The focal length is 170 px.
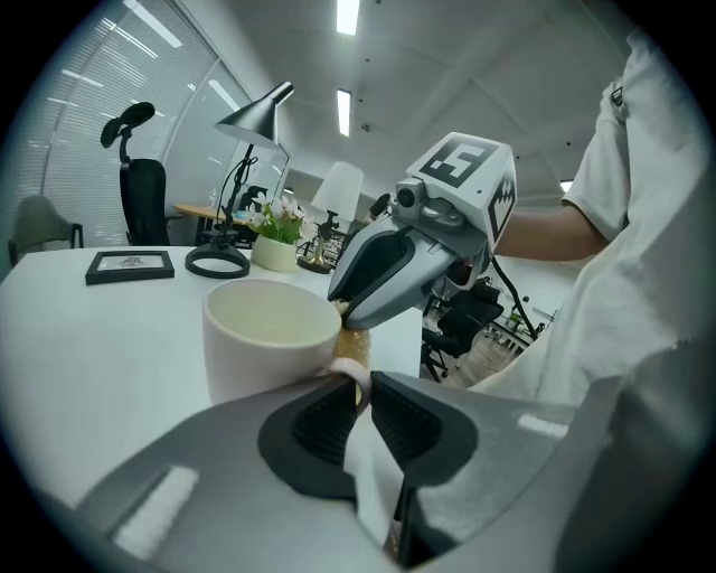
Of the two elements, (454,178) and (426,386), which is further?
(454,178)

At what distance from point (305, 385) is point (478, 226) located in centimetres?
15.5

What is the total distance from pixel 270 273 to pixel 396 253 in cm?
35.2

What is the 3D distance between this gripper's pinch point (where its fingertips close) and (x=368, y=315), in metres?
0.036

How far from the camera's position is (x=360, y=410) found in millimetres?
98

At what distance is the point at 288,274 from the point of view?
0.441 metres

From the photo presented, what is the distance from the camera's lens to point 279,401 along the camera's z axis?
6.1 centimetres

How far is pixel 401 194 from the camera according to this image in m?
0.136

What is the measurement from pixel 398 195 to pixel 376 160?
4283 millimetres

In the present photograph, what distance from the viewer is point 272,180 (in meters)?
3.070

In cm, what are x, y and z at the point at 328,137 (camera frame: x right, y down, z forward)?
(-73.8, -351.5, 312.9)

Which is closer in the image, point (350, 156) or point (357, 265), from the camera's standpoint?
point (357, 265)

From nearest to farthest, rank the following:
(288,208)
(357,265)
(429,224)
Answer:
(429,224) → (357,265) → (288,208)

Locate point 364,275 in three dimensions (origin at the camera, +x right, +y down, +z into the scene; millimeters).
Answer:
(4, -12, 165)

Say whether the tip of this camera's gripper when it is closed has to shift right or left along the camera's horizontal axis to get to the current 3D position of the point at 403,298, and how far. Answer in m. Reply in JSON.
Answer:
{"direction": "right", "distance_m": 0.024}

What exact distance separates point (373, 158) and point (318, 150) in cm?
133.3

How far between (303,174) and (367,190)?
1.654 m

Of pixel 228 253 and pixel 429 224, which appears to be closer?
pixel 429 224

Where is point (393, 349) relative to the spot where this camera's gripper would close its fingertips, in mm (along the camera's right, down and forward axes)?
(49, 54, 169)

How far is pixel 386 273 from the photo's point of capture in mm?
131

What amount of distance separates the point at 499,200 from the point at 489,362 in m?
3.443

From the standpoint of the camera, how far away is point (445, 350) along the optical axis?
1.335 metres

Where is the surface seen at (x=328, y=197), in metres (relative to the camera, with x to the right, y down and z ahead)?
(-0.103, -0.294, 0.506)

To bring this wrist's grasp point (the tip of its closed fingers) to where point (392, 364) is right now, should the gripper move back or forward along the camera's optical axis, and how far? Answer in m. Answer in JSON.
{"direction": "forward", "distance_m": 0.127}

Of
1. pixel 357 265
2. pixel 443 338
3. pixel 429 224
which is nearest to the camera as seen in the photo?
pixel 429 224

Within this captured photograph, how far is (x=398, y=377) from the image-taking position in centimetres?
9.3

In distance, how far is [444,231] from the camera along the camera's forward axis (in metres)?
0.122
